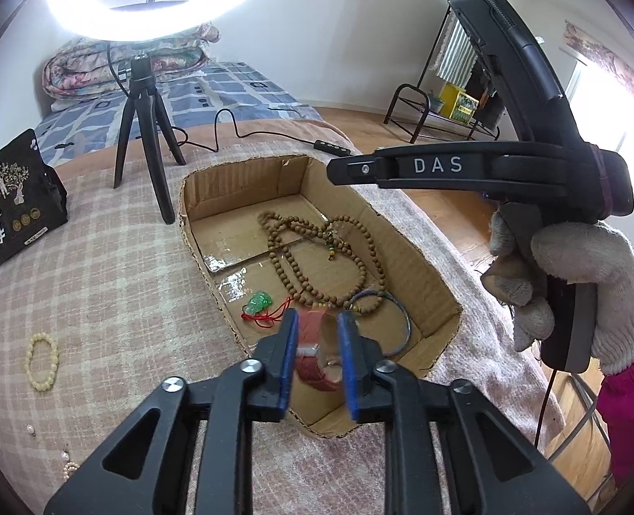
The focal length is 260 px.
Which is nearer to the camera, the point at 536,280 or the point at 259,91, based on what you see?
the point at 536,280

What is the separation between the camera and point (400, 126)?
1.650m

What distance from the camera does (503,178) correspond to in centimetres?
7.2

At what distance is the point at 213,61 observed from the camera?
42.02 inches

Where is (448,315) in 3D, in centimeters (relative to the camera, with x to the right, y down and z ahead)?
(12.2, 5.4, 21.2)

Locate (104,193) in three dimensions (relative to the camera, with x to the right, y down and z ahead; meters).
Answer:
(-0.309, -0.092, 0.269)

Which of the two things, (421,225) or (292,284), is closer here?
(292,284)

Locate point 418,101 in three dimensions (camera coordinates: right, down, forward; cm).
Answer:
(82.4, -125.8, 168.3)

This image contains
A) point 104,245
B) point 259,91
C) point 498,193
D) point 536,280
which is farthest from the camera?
point 259,91

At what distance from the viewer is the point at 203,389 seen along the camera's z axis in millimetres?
70

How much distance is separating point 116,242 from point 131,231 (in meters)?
0.024

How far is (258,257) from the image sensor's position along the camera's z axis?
0.849 feet

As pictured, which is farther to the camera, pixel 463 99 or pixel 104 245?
pixel 463 99

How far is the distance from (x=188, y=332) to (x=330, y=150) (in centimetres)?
39.5

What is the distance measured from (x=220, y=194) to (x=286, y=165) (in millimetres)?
87

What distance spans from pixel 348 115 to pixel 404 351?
1.841 metres

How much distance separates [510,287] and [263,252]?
22.3cm

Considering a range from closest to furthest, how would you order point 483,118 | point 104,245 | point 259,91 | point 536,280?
1. point 536,280
2. point 104,245
3. point 259,91
4. point 483,118

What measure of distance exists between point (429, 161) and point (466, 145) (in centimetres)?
1.7

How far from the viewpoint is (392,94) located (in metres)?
1.795

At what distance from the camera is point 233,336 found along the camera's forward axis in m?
0.205

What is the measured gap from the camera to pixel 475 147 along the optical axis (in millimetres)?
75

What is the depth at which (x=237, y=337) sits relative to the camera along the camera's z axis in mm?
146
